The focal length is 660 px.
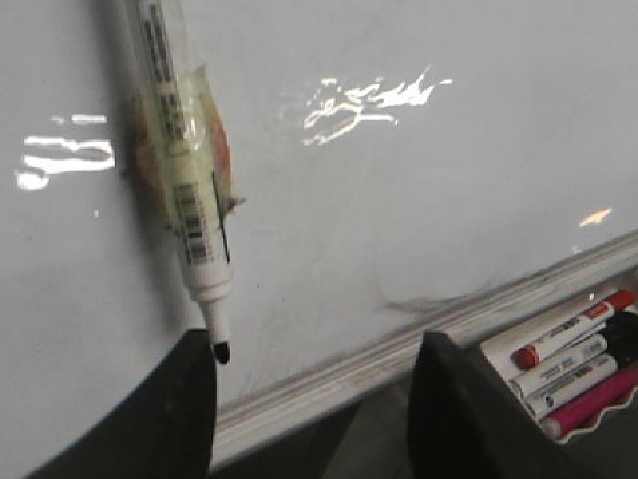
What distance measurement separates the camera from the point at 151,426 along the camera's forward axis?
0.270 ft

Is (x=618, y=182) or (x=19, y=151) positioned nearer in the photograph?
(x=19, y=151)

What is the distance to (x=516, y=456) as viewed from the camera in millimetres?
78

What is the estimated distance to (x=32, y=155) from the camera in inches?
7.70

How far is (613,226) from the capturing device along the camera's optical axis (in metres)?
0.33

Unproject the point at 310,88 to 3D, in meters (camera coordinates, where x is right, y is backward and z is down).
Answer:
(-0.003, -0.239, -0.055)

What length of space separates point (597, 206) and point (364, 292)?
0.459ft

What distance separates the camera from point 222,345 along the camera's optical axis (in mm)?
206

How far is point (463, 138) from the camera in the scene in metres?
0.28

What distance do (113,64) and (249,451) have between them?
0.14m

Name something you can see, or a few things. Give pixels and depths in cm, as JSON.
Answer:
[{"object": "marker", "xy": [170, 150], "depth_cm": 18.6}]

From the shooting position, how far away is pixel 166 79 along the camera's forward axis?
0.603ft

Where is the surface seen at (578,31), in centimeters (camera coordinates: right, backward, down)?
(12.1, -30.4, -9.7)

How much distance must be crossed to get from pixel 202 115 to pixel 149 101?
0.051 ft

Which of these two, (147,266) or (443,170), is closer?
(147,266)

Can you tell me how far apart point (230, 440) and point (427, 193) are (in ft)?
0.40

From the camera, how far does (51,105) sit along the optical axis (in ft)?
0.65

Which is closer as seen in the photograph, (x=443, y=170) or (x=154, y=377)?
(x=154, y=377)
